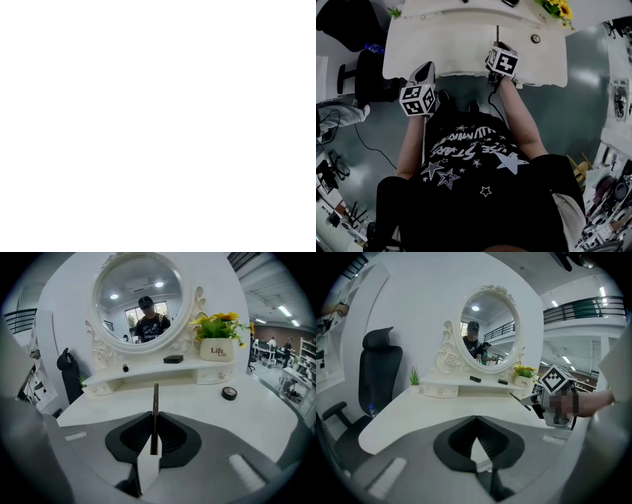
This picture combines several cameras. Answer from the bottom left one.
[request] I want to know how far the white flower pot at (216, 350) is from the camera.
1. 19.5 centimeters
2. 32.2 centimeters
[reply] 1. 19.5 centimeters
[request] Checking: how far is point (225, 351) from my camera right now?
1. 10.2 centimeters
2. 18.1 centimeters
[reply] 2. 18.1 centimeters
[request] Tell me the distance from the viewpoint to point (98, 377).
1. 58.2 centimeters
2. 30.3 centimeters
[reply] 2. 30.3 centimeters
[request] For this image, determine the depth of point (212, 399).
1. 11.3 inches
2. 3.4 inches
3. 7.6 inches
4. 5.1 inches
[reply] 3. 7.6 inches
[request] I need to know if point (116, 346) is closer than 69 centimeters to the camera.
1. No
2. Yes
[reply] 2. Yes
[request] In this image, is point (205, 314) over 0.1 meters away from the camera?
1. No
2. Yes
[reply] 2. Yes
